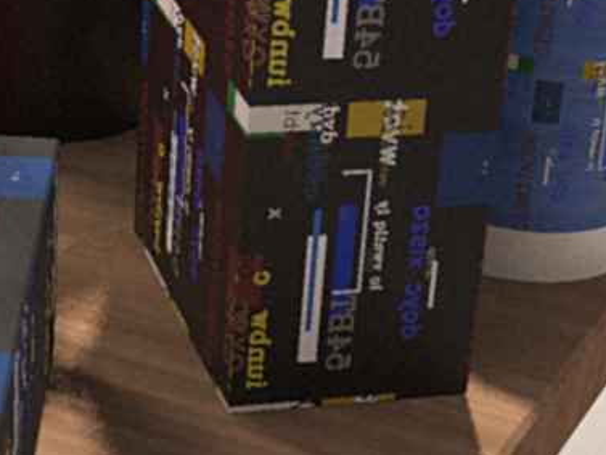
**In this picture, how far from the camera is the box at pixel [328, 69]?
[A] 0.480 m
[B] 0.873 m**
A

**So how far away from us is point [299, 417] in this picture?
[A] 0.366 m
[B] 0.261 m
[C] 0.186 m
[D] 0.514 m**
D

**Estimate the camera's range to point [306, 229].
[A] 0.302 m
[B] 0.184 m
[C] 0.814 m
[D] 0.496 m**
D

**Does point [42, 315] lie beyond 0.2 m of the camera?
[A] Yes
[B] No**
A

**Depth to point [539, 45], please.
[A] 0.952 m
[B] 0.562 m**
B

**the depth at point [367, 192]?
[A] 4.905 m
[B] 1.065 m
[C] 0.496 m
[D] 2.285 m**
C

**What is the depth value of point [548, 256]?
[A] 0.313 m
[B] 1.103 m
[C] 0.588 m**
C

